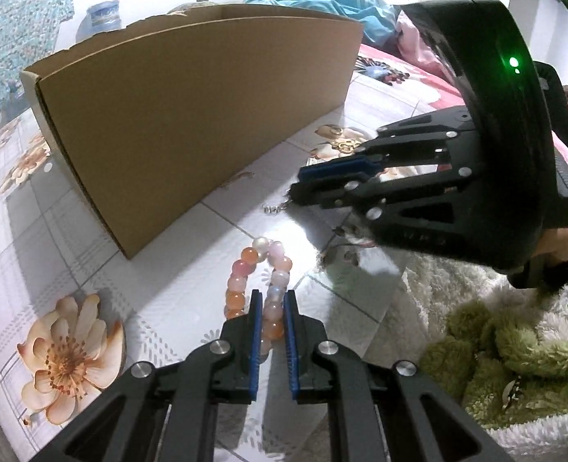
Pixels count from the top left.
<question>Determine whether pixel column 361, row 284 or the flowered table at column 170, row 303 is closer to the camera.</question>
<answer>The flowered table at column 170, row 303, by the look of it.</answer>
<question>Determine whether pixel column 137, row 265 or pixel column 441, row 194 is closer to the camera.</question>
<answer>Pixel column 441, row 194, by the look of it.</answer>
<question>Determine whether pixel column 300, row 201 or pixel column 215, row 288 is closer to the camera.</question>
<answer>Pixel column 215, row 288, by the look of it.</answer>
<question>In the actual world, the flowered table at column 170, row 303 is how far from pixel column 137, row 265?</question>
<answer>About 3.3 centimeters, straight-line.</answer>
<question>What is the distance between the camera and pixel column 445, row 120?</question>
<answer>Close to 11.9 centimeters.</answer>
<question>Along the viewing direction, how far away is pixel column 236, row 234?</question>
<answer>Maybe 15.1 centimeters.</answer>
<question>Judging from the image, how far is pixel column 300, row 201 from pixel column 441, row 194?</question>
<answer>8.3 centimeters</answer>
